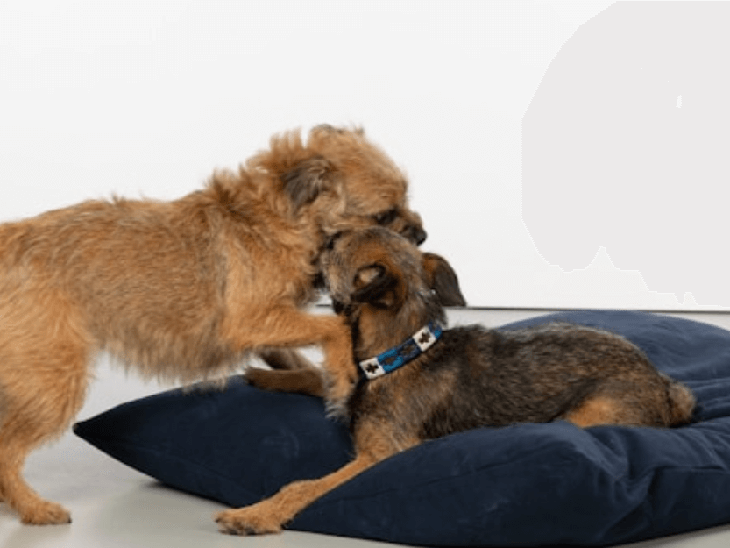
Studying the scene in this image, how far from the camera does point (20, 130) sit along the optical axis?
911 cm

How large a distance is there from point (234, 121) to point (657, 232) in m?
2.44

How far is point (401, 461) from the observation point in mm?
4190

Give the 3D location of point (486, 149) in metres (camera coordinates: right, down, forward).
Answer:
(0.68, -0.69, 8.82)

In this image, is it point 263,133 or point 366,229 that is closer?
point 366,229

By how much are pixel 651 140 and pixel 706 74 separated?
1.51 feet

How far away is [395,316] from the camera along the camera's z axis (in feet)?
14.7

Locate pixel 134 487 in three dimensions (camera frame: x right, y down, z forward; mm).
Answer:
(-732, 676, 5069)

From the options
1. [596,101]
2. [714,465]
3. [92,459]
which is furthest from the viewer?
[596,101]

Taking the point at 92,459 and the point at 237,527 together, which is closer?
the point at 237,527

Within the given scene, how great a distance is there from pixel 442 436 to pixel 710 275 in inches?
181

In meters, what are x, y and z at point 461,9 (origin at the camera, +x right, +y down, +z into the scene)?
(0.53, -1.45, 8.72)

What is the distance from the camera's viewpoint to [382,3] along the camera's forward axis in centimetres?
877

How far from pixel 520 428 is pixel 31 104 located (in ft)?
18.4

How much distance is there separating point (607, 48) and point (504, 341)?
4329 millimetres

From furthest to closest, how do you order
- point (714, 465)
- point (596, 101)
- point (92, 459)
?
point (596, 101) → point (92, 459) → point (714, 465)

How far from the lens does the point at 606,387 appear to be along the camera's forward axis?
4.50 m

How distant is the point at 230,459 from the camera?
4749mm

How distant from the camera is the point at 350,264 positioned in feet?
14.7

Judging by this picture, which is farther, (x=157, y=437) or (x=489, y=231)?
(x=489, y=231)

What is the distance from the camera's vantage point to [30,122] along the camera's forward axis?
29.8ft

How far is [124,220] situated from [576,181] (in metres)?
4.30

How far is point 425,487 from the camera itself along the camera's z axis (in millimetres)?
4119
